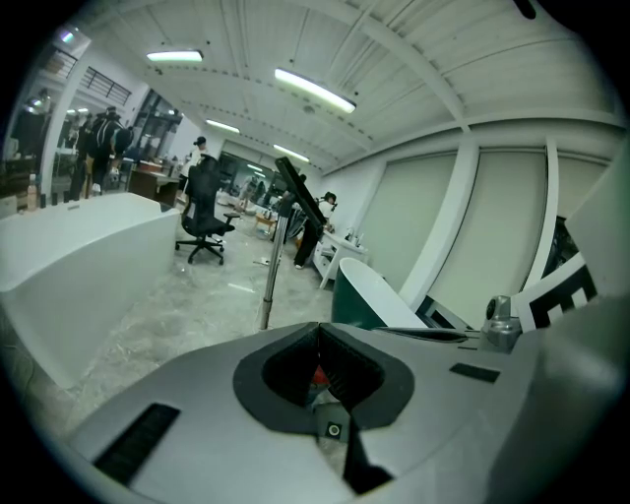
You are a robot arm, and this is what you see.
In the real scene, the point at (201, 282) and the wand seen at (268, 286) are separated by 116 centimeters, point to point.
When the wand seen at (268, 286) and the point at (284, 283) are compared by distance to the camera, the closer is the wand seen at (268, 286).
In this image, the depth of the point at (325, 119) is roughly 228 centimeters.
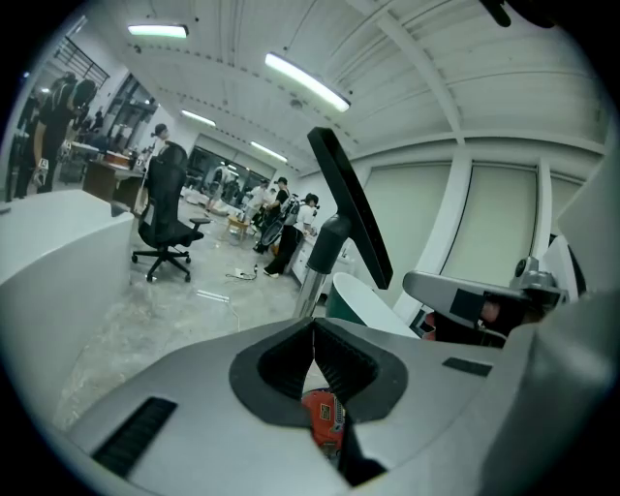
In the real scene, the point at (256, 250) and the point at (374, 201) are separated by 252 centimeters, point to point.
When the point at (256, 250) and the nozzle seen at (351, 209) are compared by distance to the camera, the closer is the nozzle seen at (351, 209).
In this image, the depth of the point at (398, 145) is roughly 188 centimeters.
